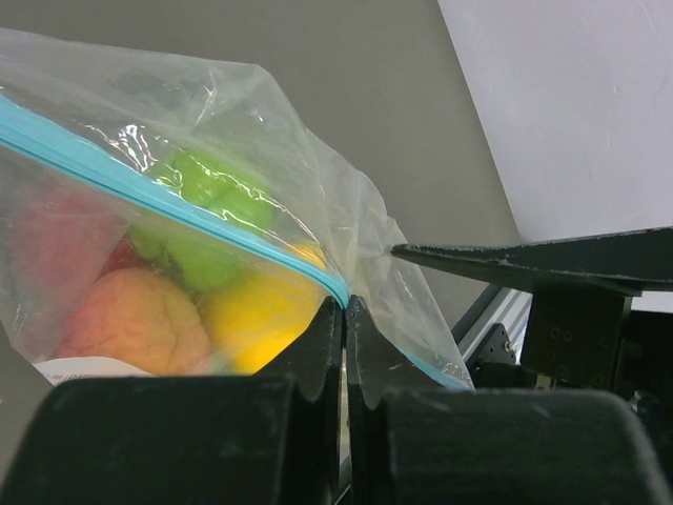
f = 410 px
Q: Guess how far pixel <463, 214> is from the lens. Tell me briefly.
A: Pixel <463, 214> is at a depth of 570 mm.
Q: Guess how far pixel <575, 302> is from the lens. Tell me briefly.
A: Pixel <575, 302> is at a depth of 177 mm.
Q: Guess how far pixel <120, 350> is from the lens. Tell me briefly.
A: Pixel <120, 350> is at a depth of 241 mm.
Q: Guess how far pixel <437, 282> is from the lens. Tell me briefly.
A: Pixel <437, 282> is at a depth of 511 mm.
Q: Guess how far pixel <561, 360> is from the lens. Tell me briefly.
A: Pixel <561, 360> is at a depth of 178 mm.
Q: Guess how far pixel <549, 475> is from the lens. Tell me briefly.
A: Pixel <549, 475> is at a depth of 29 mm.
